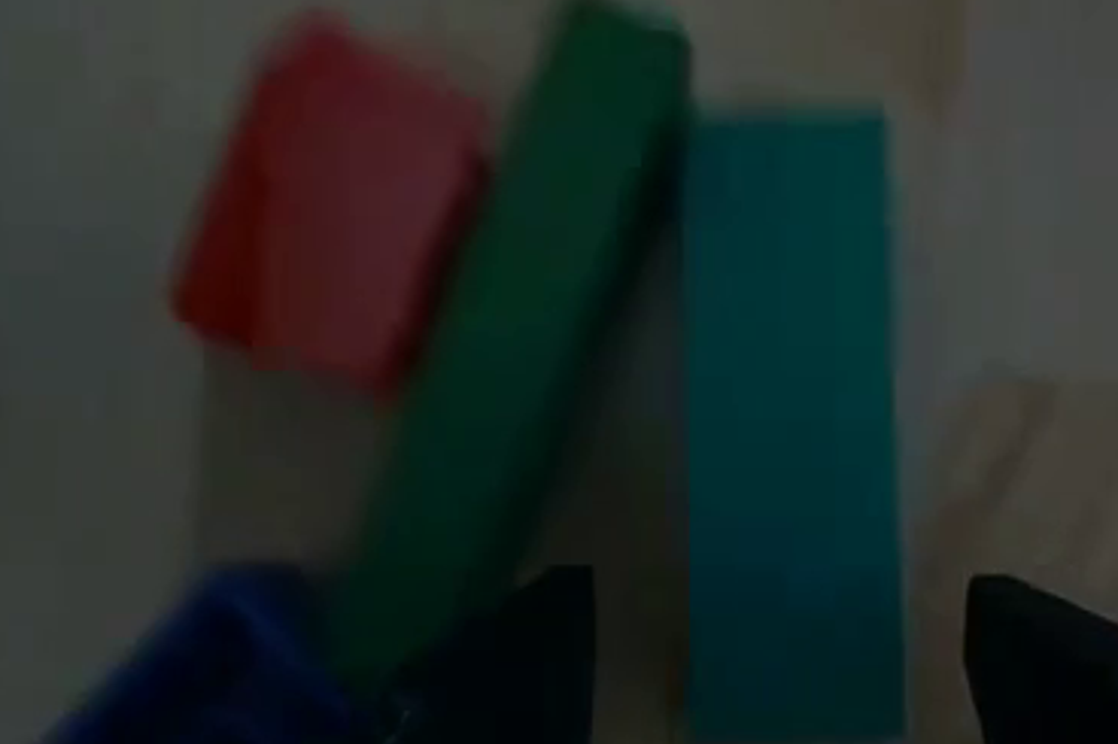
what is distance of the red block at (356, 162) to the camera
Answer in meters. Answer in JSON. -> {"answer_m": 0.093}
For my lab report, what is the width of the red block at (356, 162) (meters)? Answer in JSON. -> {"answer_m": 0.023}
The long green plastic brick at (600, 122) is how far from the camera (meters)? Answer in JSON. -> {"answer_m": 0.100}
How far is the red block at (356, 162) from the long green plastic brick at (600, 122) (meters)? Answer in JSON. -> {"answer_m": 0.024}
